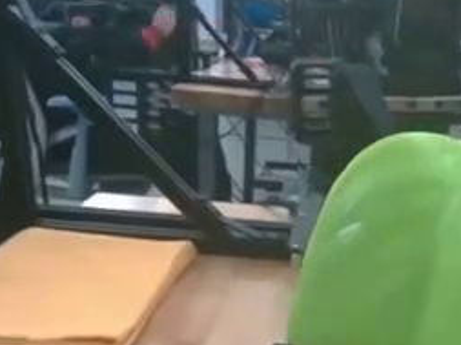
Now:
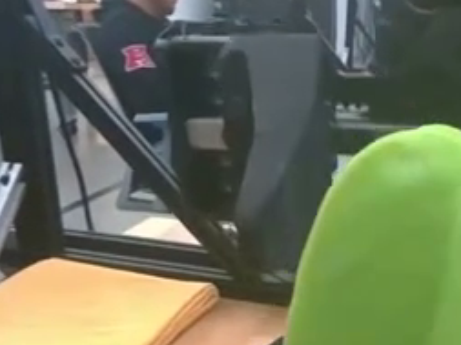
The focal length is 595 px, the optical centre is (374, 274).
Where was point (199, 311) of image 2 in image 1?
[186, 263]
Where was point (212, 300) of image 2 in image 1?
[193, 254]
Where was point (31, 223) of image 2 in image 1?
[9, 196]
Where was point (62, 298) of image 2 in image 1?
[62, 258]
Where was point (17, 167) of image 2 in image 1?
out of view
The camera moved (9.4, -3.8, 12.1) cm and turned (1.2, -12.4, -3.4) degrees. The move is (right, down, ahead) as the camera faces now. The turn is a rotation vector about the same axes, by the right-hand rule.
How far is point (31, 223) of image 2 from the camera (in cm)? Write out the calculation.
In image 1: (9, 196)
Lens distortion: small
Corrected for the turn = (9, 196) rotated by (-1.2, 12.4, 3.4) degrees = (172, 200)
Disparity in x = 172 - 31 = 141 px
Pixels from centre = 172 - 374 = -202 px
Depth = (focal length * move right - pixels from centre * move ahead) / disparity = (595 * 9.4 - (-202) * 12.1) / 141 = (5593 - (-2444.2)) / 141 = 8037.2 / 141 = 57.0 cm
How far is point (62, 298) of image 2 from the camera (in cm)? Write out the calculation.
In image 1: (62, 258)
Lens distortion: small
Corrected for the turn = (62, 258) rotated by (-1.2, 12.4, 3.4) degrees = (213, 258)
Disparity in x = 213 - 62 = 151 px
Pixels from centre = 213 - 374 = -161 px
Depth = (focal length * move right - pixels from centre * move ahead) / disparity = (595 * 9.4 - (-161) * 12.1) / 151 = (5593 - (-1948.1)) / 151 = 7541.1 / 151 = 49.9 cm
